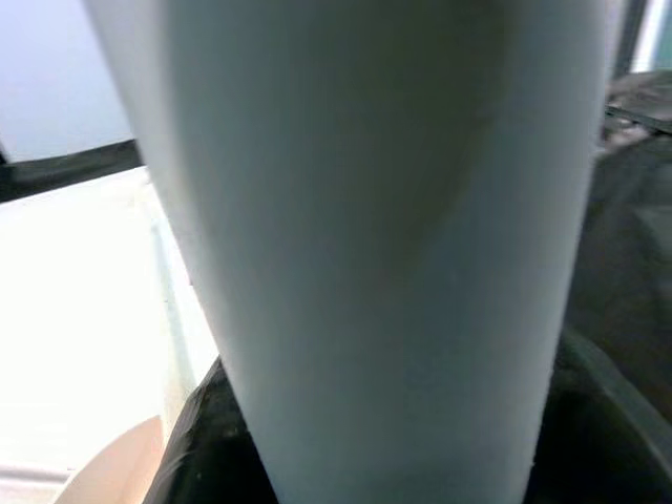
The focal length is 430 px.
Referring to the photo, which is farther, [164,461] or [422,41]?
[164,461]

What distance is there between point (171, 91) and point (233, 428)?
46 mm

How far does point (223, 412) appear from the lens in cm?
6.3

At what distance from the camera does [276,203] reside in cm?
4.5

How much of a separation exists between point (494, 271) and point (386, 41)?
0.03m

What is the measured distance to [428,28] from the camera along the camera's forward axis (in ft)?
0.13

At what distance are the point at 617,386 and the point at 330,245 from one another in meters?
0.05

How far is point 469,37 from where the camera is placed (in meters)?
0.04

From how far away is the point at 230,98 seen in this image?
4.2cm

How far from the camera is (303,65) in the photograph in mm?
39

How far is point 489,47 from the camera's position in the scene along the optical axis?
4.0 cm

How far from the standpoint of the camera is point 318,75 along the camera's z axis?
39 millimetres

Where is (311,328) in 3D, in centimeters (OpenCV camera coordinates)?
(-0.3, 1.0, 5.1)

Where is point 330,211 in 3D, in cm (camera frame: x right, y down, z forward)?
(-0.1, -0.4, 4.4)

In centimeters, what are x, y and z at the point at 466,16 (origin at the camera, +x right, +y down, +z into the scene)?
(1.2, -2.1, 3.9)

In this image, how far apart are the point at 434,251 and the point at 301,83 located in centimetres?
2.2

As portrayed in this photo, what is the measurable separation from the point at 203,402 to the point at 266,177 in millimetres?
39

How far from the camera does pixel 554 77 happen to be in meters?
0.04
